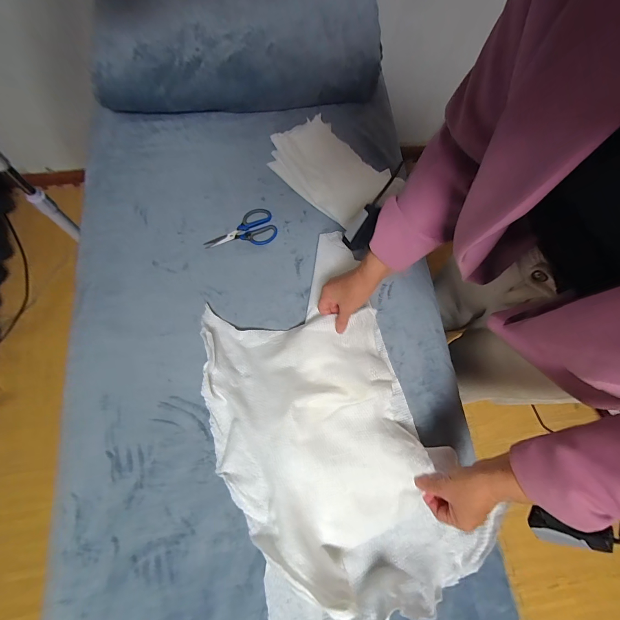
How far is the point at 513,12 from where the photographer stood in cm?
23.6

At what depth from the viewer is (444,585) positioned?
0.462 m

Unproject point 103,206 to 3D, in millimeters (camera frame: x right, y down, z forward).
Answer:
(-411, -206, 606)

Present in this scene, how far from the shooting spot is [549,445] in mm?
336

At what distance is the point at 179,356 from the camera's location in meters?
0.551

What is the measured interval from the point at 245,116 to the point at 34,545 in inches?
54.40

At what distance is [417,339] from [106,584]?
62.5 cm

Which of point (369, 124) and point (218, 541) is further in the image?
point (369, 124)

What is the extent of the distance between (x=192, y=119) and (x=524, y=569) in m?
1.613

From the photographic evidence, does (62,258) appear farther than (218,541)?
Yes

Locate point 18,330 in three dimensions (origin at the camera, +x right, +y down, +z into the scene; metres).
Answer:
(-1.021, 0.074, 1.070)

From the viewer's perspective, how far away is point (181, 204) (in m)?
0.617

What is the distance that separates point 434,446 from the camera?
503mm

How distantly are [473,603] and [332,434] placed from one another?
0.330m

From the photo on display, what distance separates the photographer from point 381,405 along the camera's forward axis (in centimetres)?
53.9

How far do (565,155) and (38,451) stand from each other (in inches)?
57.62

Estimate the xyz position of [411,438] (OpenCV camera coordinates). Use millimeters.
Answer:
(163, 206, 490)

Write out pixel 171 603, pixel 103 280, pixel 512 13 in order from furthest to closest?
pixel 103 280
pixel 171 603
pixel 512 13

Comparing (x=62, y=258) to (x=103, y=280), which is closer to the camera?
(x=103, y=280)

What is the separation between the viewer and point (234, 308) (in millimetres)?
581

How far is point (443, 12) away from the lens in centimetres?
100.0

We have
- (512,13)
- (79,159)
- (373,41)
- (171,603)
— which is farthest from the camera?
(79,159)

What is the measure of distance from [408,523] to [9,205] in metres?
1.557
